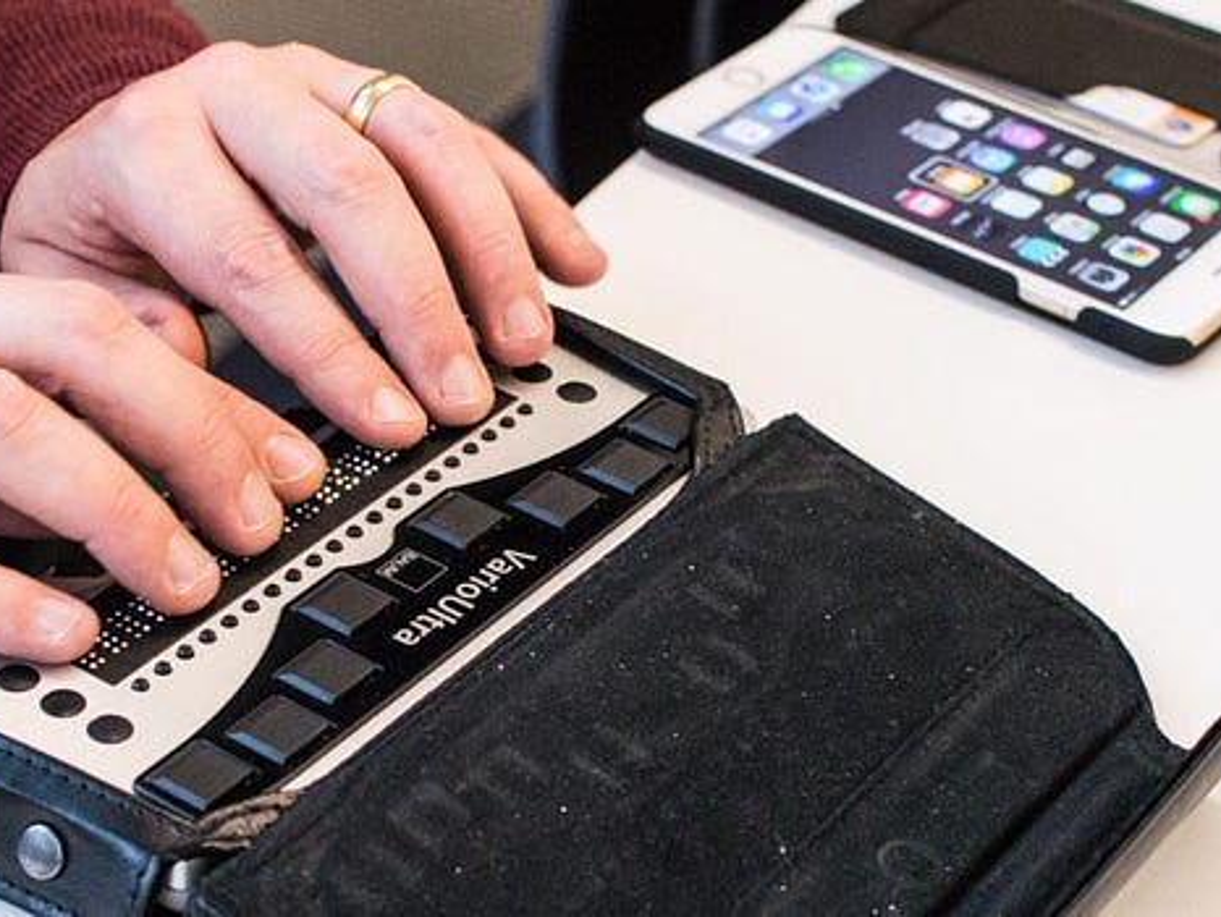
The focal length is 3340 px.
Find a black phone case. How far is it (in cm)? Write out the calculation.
Position in the image: (923, 247)
Endpoints: (640, 137), (1196, 352)
Size in pixels = √((1196 − 640)² + (352 − 137)²) = 596 px
Actual size ≈ 11.5 cm
Depth = focal length × actual size / size in pixels = 3340 × 11.5 / 596 = 64.4 cm
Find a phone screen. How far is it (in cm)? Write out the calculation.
Position in the image: (978, 176)
Endpoints: (732, 113), (1198, 244)
Size in pixels = √((1198 − 732)² + (244 − 113)²) = 484 px
Actual size ≈ 9.5 cm
Depth = focal length × actual size / size in pixels = 3340 × 9.5 / 484 = 65.6 cm
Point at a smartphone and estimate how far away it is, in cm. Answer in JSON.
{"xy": [983, 189], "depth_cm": 65.3}
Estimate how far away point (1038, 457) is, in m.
0.607
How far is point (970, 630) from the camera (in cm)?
53.7
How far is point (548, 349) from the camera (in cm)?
59.9
